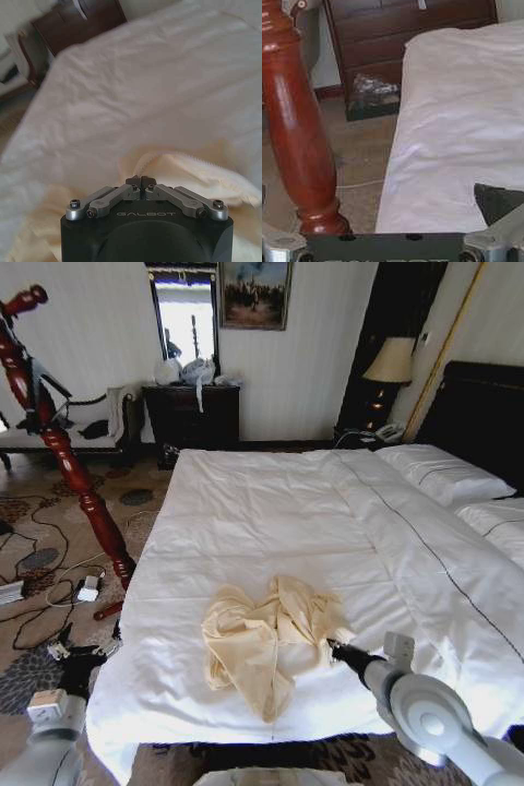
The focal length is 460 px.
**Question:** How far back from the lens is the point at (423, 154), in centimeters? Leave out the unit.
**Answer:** 71

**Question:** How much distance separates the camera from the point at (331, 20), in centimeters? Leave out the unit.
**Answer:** 318

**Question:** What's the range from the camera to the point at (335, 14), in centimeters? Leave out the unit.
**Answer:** 316

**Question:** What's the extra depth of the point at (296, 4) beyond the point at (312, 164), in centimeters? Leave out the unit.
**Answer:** 214

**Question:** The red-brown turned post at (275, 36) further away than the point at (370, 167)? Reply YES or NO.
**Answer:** NO

